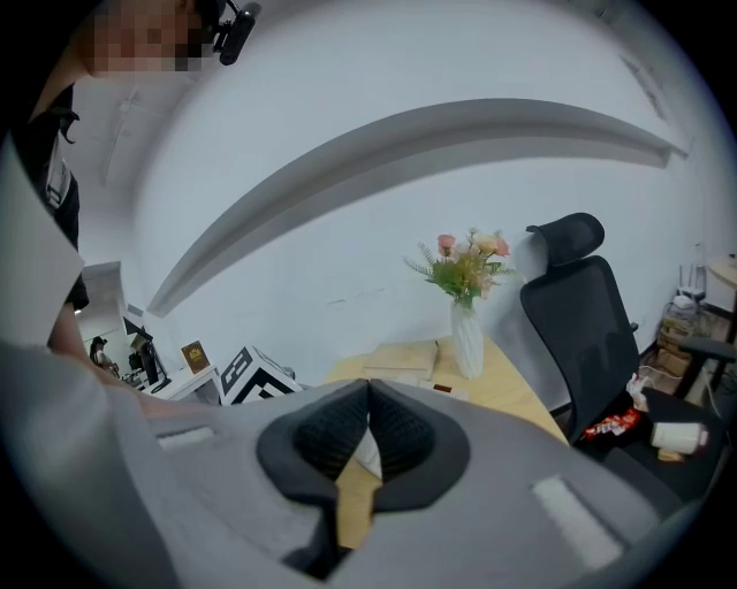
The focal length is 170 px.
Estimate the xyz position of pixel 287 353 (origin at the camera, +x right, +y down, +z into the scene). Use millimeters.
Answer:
(-428, 314, 822)

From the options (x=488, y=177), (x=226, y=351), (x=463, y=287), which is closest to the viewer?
(x=463, y=287)

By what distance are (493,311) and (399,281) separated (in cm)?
38.5

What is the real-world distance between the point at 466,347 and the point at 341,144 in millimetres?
689

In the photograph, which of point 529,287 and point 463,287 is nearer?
point 463,287

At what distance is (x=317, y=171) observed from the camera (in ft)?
1.85

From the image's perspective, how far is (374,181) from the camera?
570 millimetres

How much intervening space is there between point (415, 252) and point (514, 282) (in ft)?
1.31

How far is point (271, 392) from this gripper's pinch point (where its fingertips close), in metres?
0.12

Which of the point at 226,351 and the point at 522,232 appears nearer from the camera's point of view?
the point at 522,232

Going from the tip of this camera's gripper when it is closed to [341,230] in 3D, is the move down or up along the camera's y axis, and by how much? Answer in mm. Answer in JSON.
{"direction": "up", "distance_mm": 292}

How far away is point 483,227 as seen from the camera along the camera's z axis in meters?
0.53

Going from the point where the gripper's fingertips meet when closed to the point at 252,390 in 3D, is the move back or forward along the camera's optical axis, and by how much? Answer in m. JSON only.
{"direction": "forward", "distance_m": 0.038}

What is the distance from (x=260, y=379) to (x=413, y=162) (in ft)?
2.39

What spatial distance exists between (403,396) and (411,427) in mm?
19

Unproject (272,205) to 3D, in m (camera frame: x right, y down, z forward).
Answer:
(-0.437, -0.394, 0.667)

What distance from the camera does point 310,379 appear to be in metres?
0.82

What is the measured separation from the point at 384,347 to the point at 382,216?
1.582 ft

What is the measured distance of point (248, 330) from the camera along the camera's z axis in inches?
33.66

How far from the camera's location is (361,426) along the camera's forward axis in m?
0.10

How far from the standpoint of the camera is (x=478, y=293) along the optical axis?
0.30 meters

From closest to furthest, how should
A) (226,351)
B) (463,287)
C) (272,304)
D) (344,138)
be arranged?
1. (463,287)
2. (344,138)
3. (272,304)
4. (226,351)

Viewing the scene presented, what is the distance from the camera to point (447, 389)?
0.31 meters

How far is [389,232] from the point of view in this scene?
1.976 feet

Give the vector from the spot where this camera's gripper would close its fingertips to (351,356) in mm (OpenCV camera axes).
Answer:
(-74, 226, 634)

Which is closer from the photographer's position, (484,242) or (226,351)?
(484,242)

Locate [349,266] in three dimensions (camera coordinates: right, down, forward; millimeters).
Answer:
(-79, -104, 657)
